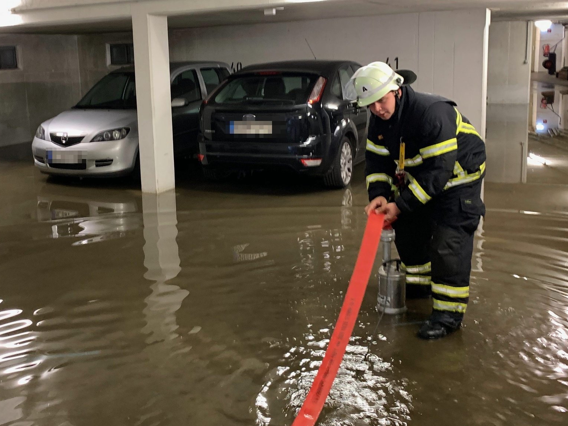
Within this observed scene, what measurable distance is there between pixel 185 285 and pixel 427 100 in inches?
89.3

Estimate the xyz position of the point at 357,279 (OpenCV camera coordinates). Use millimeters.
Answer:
(407, 373, 3726)

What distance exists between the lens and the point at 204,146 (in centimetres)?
806

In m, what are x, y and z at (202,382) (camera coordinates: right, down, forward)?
(-0.43, 0.90, 3.54)

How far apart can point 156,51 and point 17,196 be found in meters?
2.49

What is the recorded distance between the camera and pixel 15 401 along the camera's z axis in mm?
3380

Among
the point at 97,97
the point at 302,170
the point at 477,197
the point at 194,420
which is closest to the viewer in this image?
the point at 194,420

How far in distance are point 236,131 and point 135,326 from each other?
12.7 feet

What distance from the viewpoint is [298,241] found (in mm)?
6060

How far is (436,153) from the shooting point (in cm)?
384

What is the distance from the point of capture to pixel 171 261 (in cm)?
559

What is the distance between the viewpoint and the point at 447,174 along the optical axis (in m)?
3.86

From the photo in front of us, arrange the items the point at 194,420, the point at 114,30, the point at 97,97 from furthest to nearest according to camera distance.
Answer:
the point at 114,30 → the point at 97,97 → the point at 194,420

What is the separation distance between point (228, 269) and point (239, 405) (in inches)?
83.5

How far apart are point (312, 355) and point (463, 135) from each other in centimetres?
159

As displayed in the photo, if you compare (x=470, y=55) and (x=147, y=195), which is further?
(x=470, y=55)

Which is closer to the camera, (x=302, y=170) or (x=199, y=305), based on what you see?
(x=199, y=305)

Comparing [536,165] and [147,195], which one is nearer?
[147,195]

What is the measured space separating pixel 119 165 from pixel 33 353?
15.6 ft

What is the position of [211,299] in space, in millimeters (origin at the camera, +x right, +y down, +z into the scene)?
(-520, 614, 4742)

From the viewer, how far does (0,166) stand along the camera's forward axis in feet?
34.0

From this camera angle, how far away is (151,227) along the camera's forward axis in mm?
6703

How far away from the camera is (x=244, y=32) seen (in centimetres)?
1185
